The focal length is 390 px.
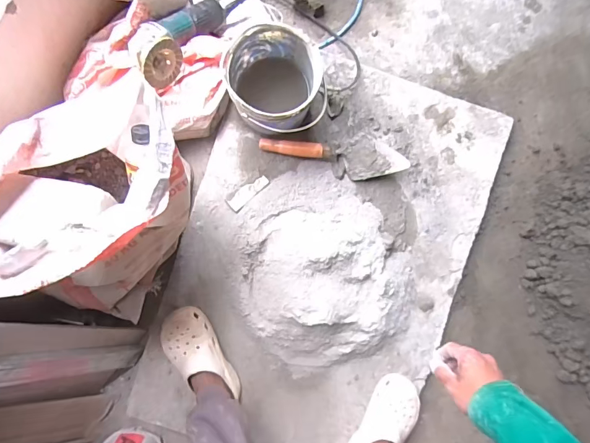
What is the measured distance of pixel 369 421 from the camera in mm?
908

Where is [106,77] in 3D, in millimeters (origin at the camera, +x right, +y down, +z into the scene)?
(-365, -278, 735)

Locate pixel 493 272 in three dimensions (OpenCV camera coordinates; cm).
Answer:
(47.5, 12.2, 95.7)

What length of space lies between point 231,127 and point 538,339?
2.926ft

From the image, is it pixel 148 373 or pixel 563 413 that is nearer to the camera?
pixel 148 373

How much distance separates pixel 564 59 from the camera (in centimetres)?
95.1

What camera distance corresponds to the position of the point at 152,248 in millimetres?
665

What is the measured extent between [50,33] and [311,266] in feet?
2.163

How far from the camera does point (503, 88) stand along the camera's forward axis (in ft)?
3.081

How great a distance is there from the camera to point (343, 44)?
90.6 centimetres

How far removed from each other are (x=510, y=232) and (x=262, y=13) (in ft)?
2.519

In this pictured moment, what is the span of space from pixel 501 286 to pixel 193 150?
31.57 inches

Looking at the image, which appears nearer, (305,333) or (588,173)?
(305,333)

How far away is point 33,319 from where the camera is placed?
2.611 ft

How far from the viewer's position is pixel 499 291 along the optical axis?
3.151ft

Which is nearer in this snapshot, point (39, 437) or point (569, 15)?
point (39, 437)

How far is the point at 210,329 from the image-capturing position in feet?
2.766

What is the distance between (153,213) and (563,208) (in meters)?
0.922

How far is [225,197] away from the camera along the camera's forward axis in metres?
0.871

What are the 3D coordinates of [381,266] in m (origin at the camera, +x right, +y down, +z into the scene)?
(0.187, 0.097, 0.860)

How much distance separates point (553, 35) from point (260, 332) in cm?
98.0
